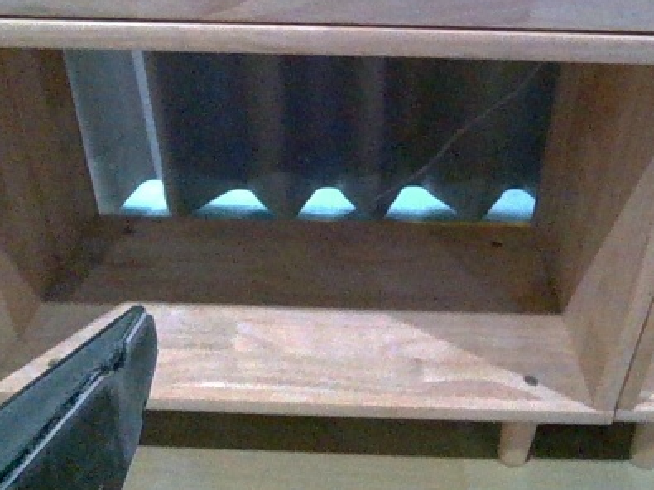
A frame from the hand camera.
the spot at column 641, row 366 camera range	546 mm
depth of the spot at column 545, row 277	739 mm
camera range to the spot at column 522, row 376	618 mm
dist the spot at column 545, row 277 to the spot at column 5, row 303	556 mm
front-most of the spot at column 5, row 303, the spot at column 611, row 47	The spot at column 611, row 47
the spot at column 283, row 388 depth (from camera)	613 mm
